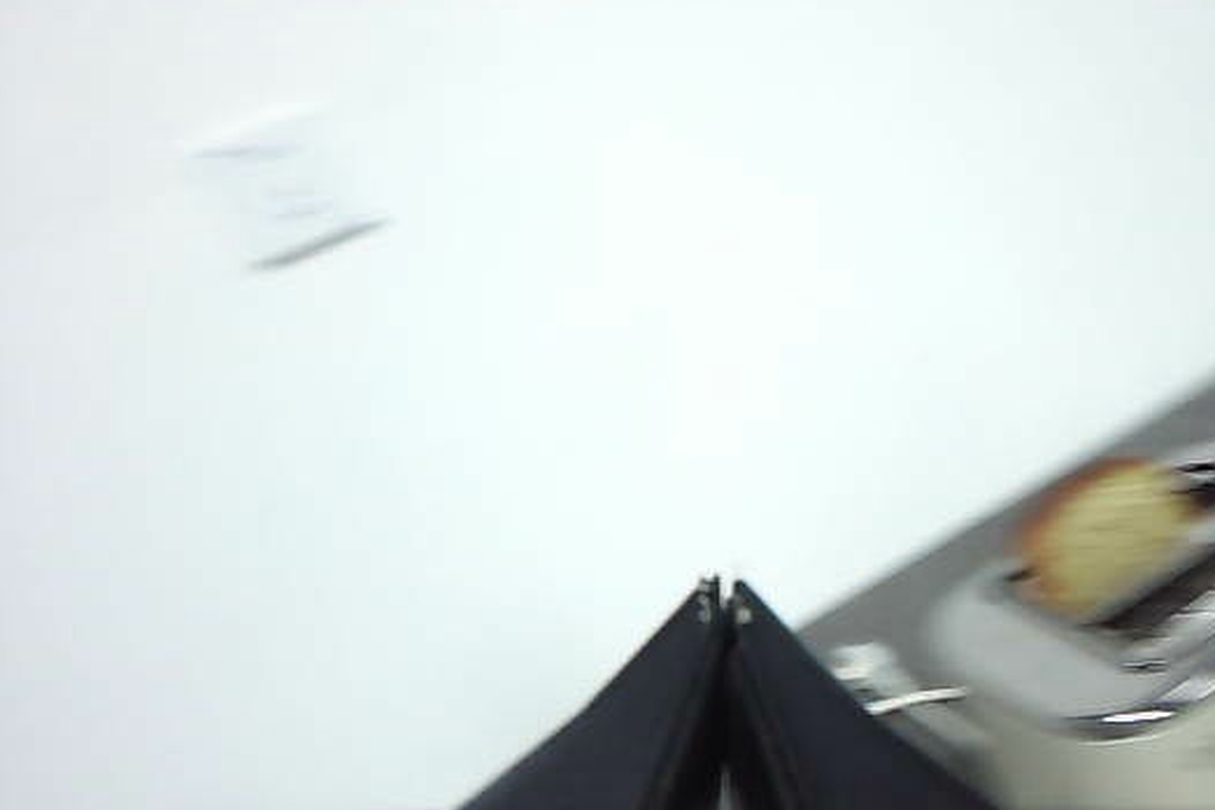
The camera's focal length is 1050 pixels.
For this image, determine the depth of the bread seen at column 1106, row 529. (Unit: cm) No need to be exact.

56 centimetres

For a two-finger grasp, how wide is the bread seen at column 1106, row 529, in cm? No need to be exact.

6 centimetres

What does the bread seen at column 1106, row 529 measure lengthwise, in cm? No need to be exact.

10 centimetres

